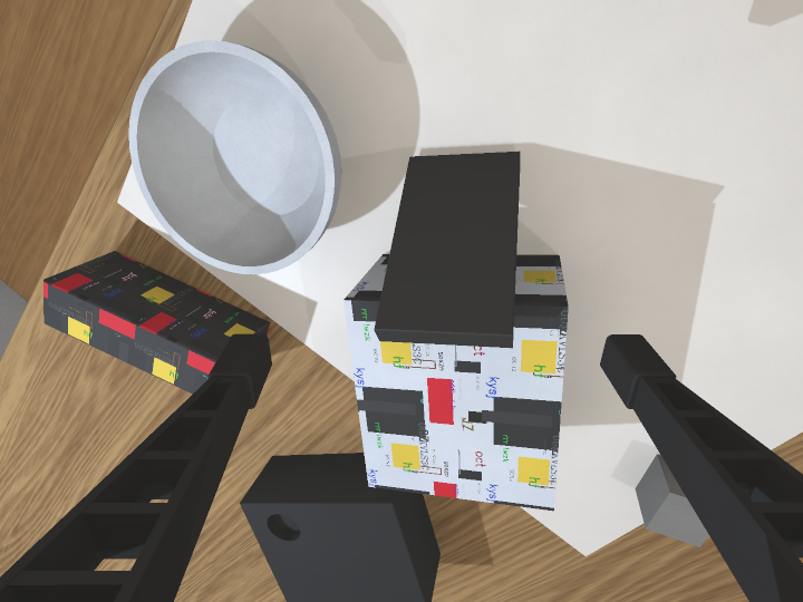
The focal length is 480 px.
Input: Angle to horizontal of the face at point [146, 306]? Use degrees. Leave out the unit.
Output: 90
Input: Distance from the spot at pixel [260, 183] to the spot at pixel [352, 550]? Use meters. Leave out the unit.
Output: 0.237
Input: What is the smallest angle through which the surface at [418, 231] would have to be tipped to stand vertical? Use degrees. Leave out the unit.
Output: 35
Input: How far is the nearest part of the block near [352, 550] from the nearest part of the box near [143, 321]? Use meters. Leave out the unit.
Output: 0.082
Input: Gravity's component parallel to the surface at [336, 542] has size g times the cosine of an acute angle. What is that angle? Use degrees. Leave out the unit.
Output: 90
